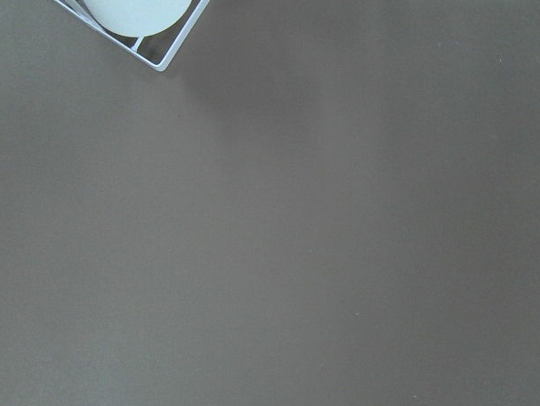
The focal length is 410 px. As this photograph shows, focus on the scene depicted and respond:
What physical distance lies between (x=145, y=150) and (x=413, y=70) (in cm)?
24.3

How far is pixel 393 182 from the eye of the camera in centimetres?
36.3

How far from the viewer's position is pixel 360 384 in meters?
0.36

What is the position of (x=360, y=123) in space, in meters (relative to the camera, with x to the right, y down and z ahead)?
(0.079, -0.069, 0.362)

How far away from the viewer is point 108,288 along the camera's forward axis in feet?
1.19

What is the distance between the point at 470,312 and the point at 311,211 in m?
0.17

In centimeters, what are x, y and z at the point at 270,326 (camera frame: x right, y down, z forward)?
(0.1, 10.8, 36.3)

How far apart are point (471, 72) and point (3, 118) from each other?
0.41m

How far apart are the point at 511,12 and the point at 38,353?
1.676 feet

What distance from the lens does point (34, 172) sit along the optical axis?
359mm

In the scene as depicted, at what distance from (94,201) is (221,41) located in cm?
17.8

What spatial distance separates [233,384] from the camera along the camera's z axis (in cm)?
36.4

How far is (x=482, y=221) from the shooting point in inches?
14.35

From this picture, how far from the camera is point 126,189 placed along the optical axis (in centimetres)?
36.0

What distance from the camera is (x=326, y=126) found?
0.36m

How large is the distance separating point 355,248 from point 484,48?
20.8 cm

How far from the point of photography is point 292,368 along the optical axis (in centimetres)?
36.4

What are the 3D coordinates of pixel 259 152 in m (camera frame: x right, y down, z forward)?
(-0.009, -0.044, 0.361)
